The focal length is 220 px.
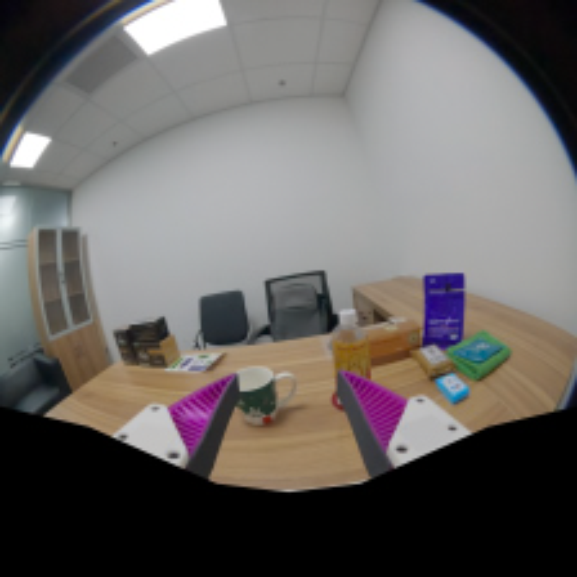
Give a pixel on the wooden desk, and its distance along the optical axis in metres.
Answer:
(297, 444), 0.304 metres

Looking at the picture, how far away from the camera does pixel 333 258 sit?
1.831 m

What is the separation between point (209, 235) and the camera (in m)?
1.773

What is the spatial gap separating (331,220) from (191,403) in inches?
72.33

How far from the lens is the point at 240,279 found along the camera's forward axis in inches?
72.23

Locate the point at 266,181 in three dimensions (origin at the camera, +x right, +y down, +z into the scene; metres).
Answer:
(-0.194, -0.876, 1.718)

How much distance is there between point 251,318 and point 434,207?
160.9 cm

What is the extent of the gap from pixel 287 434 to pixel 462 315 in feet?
1.614

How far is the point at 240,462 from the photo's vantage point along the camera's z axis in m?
0.268

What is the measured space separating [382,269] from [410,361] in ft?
4.948

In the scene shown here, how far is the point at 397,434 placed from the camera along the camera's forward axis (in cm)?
6.5

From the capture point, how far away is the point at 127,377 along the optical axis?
575 mm

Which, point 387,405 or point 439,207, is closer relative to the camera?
point 387,405

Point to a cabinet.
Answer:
(63, 279)

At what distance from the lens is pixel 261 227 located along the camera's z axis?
1.777 meters

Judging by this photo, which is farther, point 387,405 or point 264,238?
point 264,238

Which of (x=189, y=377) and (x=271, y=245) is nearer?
(x=189, y=377)

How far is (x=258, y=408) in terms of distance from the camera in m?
0.349

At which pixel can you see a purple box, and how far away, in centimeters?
[444, 310], 47.4 centimeters

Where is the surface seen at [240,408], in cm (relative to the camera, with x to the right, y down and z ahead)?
(-8.8, 21.7, 35.5)

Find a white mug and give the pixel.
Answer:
[258, 392]
